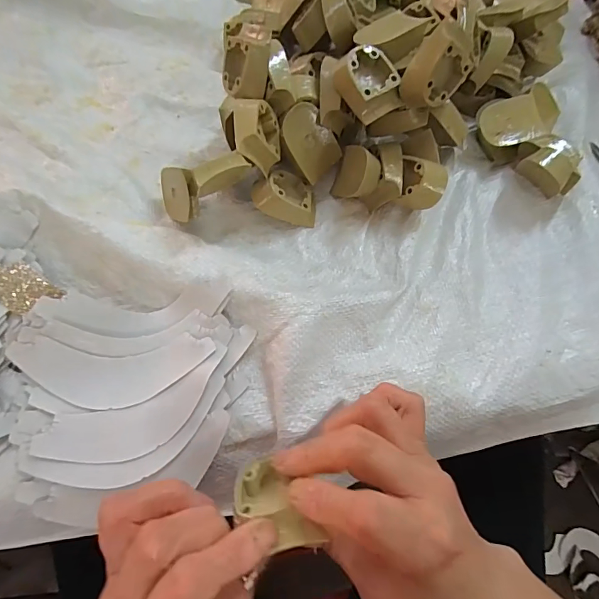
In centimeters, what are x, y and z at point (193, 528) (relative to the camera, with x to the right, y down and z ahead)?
(-4.4, 9.5, 16.8)

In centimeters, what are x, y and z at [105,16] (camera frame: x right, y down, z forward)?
(-21.2, -30.9, 44.4)

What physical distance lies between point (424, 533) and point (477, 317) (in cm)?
20.1

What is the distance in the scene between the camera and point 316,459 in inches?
7.33

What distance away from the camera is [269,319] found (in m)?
0.294

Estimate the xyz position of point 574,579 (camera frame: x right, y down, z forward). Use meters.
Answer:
(0.580, 0.590, 0.857)

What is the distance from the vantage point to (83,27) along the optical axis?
17.29 inches

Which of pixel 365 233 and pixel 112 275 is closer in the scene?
pixel 112 275

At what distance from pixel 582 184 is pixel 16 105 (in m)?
0.527

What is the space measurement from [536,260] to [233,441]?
284 mm

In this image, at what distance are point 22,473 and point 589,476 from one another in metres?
1.109

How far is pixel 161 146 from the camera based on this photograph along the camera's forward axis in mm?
382

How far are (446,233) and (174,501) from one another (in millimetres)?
286

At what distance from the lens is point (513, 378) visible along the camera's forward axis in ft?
0.991

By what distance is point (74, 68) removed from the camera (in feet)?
1.377

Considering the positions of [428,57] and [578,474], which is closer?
[428,57]

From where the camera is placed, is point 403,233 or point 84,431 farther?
point 403,233

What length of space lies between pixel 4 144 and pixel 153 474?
0.311m

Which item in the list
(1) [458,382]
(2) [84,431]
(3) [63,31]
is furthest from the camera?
(3) [63,31]

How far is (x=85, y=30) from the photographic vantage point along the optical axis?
43.9cm

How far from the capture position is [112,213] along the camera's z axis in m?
0.324

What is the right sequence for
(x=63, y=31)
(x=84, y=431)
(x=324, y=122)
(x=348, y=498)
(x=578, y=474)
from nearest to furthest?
(x=348, y=498), (x=84, y=431), (x=324, y=122), (x=63, y=31), (x=578, y=474)

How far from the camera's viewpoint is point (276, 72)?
0.308 metres
